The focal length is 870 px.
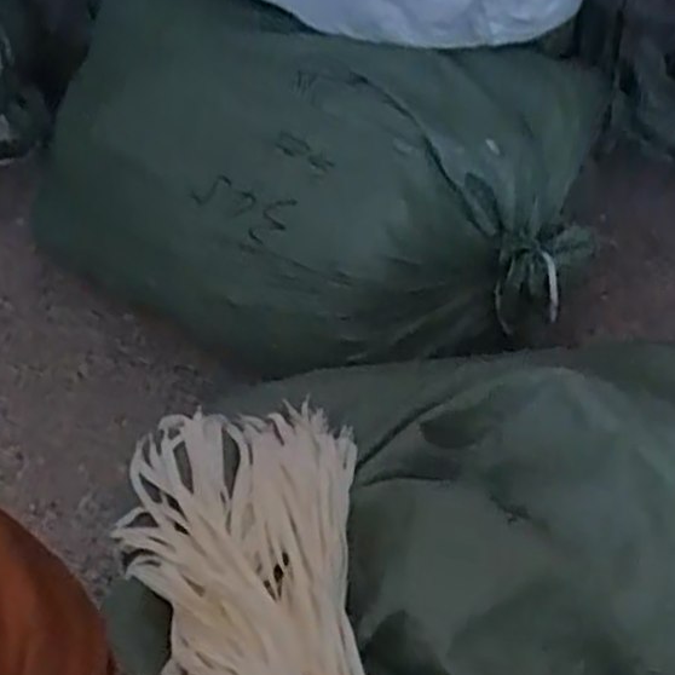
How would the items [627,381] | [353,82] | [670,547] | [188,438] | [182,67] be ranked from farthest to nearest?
[182,67] → [353,82] → [627,381] → [670,547] → [188,438]

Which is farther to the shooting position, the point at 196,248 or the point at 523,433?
the point at 196,248

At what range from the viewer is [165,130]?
3.761 ft

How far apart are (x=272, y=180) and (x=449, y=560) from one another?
51.5 cm

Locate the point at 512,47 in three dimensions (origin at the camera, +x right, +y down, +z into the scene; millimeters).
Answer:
(215, -356, 1065)

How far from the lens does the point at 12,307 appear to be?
4.424 feet

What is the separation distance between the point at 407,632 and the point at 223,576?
5.35 inches

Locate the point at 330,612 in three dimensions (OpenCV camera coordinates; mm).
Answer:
(-5, 202, 646)

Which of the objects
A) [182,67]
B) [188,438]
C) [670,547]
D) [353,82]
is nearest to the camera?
[188,438]

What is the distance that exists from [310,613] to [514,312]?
0.558m

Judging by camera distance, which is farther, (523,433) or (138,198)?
(138,198)

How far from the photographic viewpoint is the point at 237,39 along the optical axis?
44.88 inches

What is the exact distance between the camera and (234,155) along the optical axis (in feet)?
3.487

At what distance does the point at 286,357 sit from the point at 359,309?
0.381 ft

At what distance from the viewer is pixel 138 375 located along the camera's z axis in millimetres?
1239

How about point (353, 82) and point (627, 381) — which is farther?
point (353, 82)

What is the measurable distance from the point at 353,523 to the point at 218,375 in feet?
1.704

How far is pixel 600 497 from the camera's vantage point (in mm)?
770

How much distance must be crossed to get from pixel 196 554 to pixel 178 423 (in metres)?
0.105

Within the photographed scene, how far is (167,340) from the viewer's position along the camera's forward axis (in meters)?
1.210

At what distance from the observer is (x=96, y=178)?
126.0 centimetres

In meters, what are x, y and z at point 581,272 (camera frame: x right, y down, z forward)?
(0.298, -0.079, 1.067)

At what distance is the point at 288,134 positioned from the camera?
103.4 cm
